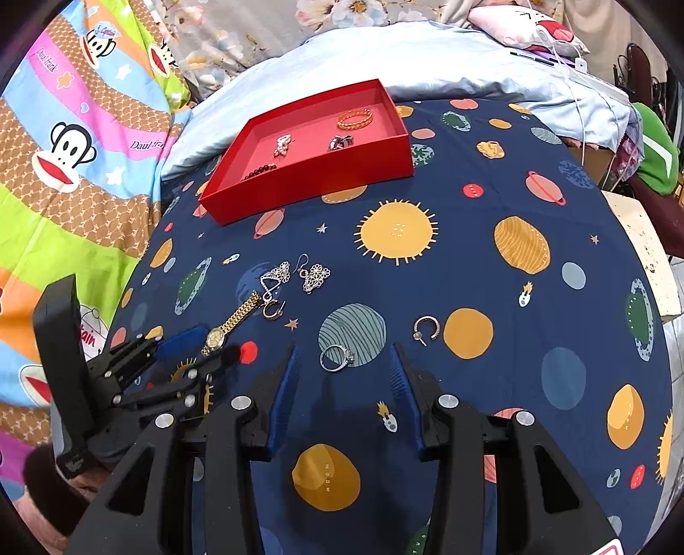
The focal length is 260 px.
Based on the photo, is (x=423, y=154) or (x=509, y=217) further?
(x=423, y=154)

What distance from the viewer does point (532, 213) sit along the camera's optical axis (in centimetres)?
18.8

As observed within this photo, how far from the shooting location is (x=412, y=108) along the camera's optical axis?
0.336 m

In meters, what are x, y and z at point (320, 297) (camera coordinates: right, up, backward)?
(-0.018, -0.008, -0.208)

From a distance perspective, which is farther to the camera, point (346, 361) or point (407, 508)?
point (346, 361)

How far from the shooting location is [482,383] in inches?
5.54

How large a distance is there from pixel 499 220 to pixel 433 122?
0.199 m

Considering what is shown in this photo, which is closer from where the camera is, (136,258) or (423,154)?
(423,154)

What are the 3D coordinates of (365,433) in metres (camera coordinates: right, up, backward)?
(0.014, -0.091, -0.147)

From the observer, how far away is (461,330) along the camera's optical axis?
163 millimetres

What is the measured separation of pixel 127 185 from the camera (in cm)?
43.1

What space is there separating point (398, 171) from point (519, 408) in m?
0.231

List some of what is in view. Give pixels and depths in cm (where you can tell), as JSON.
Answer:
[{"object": "gold bangle", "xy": [354, 118]}, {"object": "red tray", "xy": [316, 171], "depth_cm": 24.3}, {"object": "silver ring", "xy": [337, 357]}]

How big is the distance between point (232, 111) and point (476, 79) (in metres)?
0.545

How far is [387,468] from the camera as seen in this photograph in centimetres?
13.1

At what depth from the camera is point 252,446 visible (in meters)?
0.061

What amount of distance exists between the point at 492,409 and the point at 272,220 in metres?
0.265

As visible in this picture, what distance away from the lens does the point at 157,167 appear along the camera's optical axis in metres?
0.473
